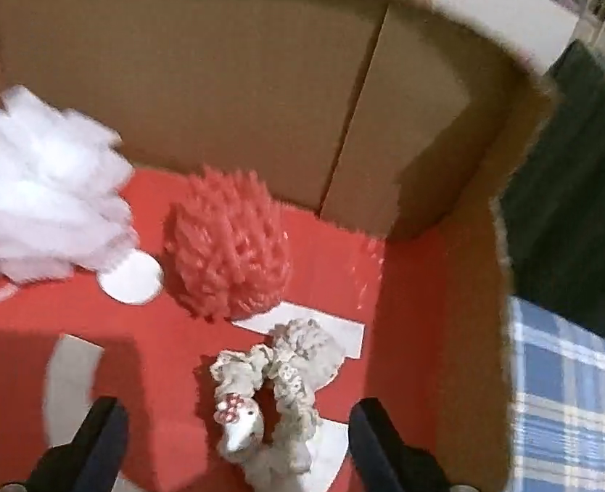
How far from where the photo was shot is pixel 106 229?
197mm

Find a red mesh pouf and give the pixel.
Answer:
(228, 257)

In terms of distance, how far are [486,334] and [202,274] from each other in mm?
115

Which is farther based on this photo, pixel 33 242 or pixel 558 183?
pixel 558 183

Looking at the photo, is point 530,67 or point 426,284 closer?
point 530,67

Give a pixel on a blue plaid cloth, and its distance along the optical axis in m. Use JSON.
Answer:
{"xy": [594, 409], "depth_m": 0.230}

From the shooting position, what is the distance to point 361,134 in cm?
21.9

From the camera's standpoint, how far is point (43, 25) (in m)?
0.195

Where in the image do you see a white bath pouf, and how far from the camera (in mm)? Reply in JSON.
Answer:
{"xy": [35, 206], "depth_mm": 166}

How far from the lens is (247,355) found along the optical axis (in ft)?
0.566

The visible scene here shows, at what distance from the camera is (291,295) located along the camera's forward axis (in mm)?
229

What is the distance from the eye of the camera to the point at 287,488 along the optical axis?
6.51 inches

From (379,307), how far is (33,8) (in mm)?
250

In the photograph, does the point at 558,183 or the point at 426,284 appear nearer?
the point at 426,284

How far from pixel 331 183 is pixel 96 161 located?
0.123 m

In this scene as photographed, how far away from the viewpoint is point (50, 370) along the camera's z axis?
0.551ft

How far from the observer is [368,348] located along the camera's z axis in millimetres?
219

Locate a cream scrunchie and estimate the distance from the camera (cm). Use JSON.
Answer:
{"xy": [297, 380], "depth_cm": 16.0}

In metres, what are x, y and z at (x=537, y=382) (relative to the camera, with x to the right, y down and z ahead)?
(0.144, 0.077, 0.234)

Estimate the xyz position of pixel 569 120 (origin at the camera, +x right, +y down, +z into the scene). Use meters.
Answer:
(0.571, -0.275, 0.803)

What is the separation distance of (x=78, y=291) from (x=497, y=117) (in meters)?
0.218
